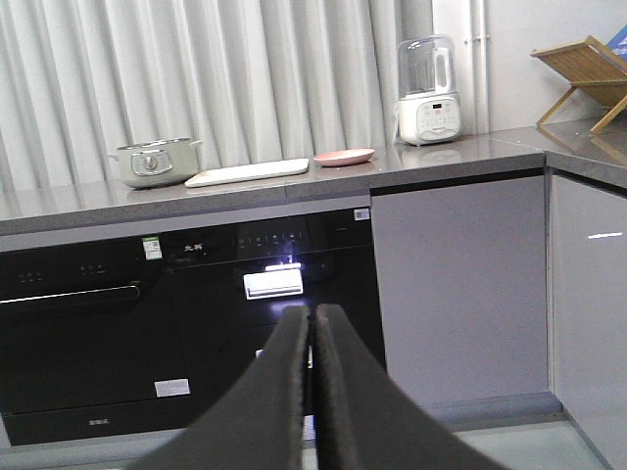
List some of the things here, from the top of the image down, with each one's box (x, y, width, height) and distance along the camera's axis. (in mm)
1. white blender: [398, 34, 63, 111], 1667 mm
2. wooden slatted rack: [531, 35, 96, 99], 1517 mm
3. silver cooking pot: [115, 138, 87, 50], 1523 mm
4. pink plate: [314, 149, 60, 17], 1482 mm
5. black oven: [0, 209, 385, 237], 1433 mm

